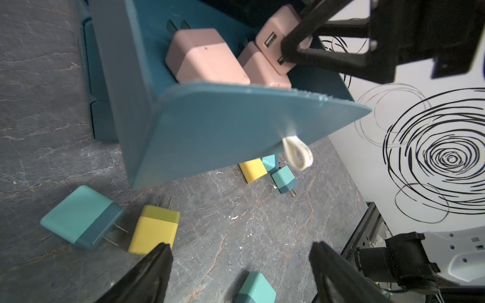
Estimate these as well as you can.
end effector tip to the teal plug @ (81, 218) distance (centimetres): 15.6
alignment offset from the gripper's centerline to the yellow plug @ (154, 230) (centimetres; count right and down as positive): [-9.2, 6.3]
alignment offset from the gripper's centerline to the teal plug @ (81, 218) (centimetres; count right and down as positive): [-14.4, 3.0]
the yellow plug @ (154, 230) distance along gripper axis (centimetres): 6.5
